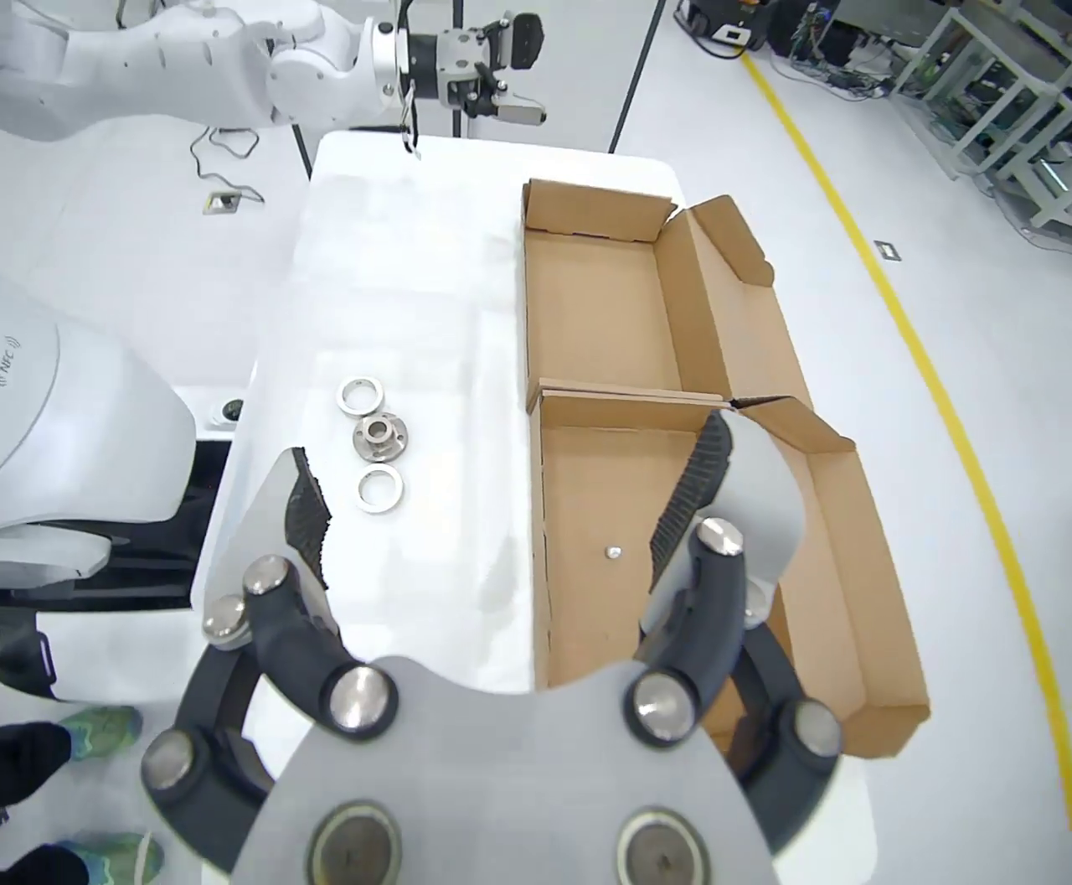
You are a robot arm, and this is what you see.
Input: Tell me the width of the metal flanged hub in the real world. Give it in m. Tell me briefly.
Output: Probably around 0.054 m.
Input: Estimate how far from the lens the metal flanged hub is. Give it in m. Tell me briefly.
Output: It's 0.420 m away.
